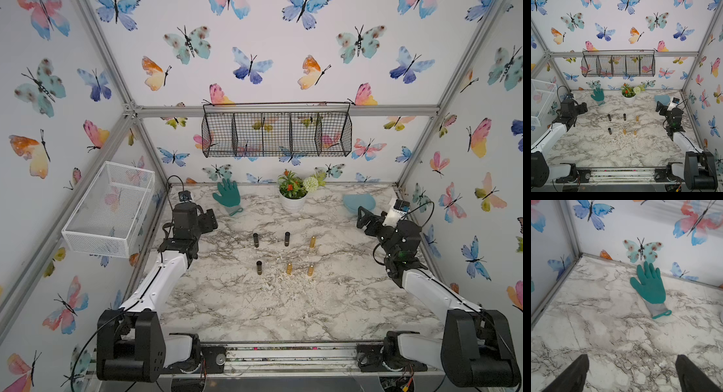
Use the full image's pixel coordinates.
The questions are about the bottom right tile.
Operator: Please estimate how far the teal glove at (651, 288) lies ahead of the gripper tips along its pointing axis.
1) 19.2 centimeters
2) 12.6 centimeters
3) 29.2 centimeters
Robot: 3
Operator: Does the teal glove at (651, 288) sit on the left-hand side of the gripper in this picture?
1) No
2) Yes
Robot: 1
